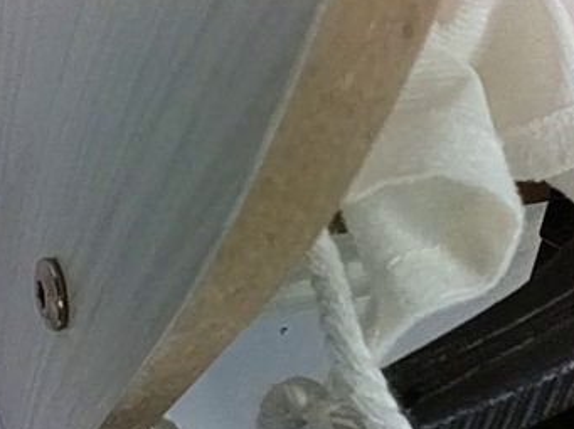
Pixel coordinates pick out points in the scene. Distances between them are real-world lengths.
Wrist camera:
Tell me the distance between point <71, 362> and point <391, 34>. 69 millimeters
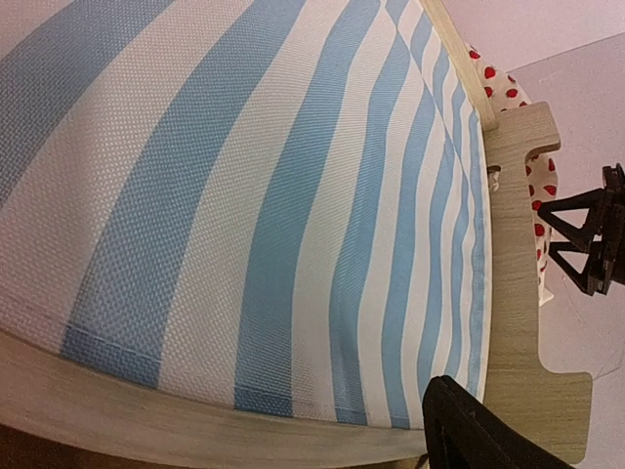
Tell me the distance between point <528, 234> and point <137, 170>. 324 millimeters
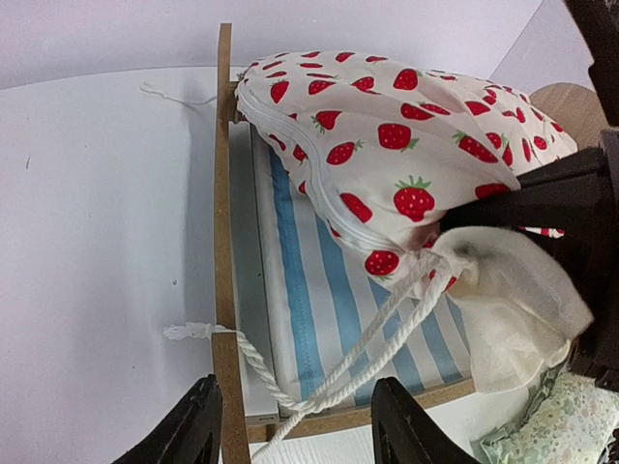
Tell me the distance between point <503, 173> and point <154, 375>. 290 millimeters
